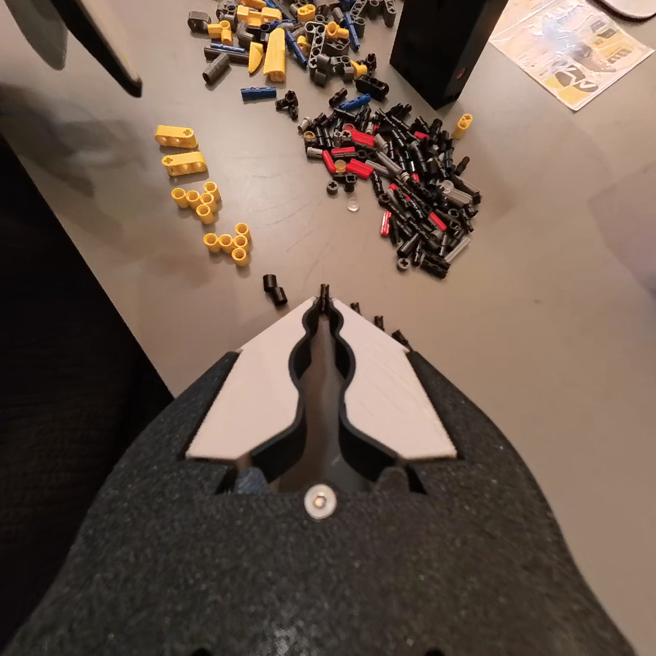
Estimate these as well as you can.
Looking at this photo, what's the depth of the spot at (197, 30)?
It's about 20.2 cm away.

Compare the depth of the small black pin at pixel (324, 291) and the spot at (464, 153); which is closer to the camera?
The small black pin at pixel (324, 291) is closest.

Of the spot at (32, 470) and the grey table at pixel (532, 355), is the latter farther from the camera?
Yes

